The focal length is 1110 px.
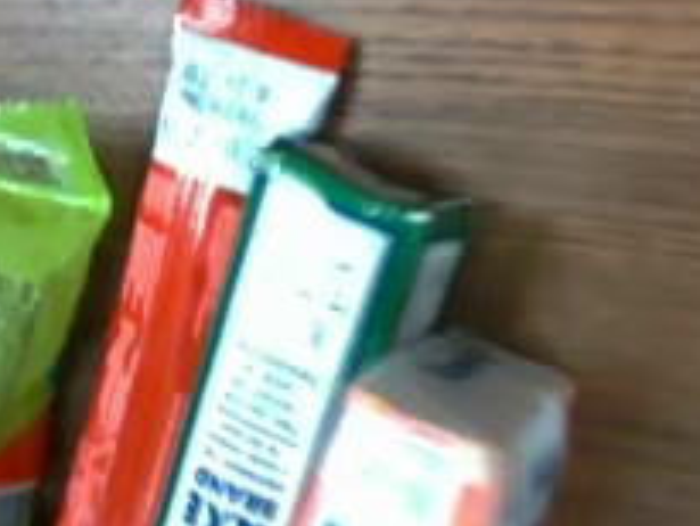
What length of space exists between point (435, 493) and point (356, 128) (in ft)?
0.261

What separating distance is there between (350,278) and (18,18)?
10.2 cm

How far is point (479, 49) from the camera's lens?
194 mm

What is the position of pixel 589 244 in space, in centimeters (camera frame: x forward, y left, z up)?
(18.9, -4.1, 0.3)

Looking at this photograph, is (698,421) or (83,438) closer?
(698,421)

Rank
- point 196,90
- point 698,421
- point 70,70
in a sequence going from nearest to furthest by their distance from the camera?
point 698,421, point 196,90, point 70,70

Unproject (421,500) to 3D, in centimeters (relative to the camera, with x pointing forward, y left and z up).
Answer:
(14.9, -1.0, -3.2)

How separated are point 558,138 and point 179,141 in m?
0.069

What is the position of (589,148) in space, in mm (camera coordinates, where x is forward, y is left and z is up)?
(188, -40, 19)

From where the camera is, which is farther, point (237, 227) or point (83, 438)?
point (83, 438)

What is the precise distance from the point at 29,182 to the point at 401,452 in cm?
10.8

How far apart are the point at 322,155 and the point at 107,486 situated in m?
0.084

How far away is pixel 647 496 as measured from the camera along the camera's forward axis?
0.621 feet

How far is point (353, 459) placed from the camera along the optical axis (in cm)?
15.3

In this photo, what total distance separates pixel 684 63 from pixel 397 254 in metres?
0.056

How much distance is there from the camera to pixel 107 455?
221 millimetres

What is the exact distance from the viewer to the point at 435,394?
0.159 meters

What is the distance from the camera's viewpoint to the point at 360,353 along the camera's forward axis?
7.03 inches

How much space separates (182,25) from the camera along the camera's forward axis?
20.8 cm

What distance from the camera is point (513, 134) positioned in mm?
193

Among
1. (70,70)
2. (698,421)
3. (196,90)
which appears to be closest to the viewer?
(698,421)

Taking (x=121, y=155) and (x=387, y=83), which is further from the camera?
(x=121, y=155)

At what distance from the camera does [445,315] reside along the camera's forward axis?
200 mm
